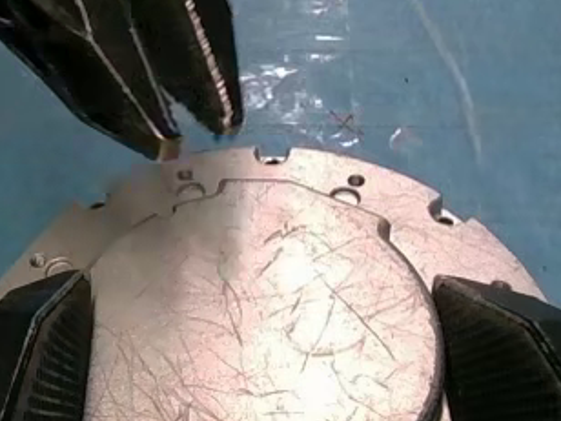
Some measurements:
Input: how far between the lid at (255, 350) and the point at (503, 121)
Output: It comes to 13.4 cm.
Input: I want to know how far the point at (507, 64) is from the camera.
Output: The point at (507, 64) sits about 22.6 cm away.
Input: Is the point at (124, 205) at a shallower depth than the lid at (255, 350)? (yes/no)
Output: No.
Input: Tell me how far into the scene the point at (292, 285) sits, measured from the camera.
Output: Roughly 10.4 cm.
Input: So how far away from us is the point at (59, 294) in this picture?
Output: The camera is 8.8 cm from the point at (59, 294).
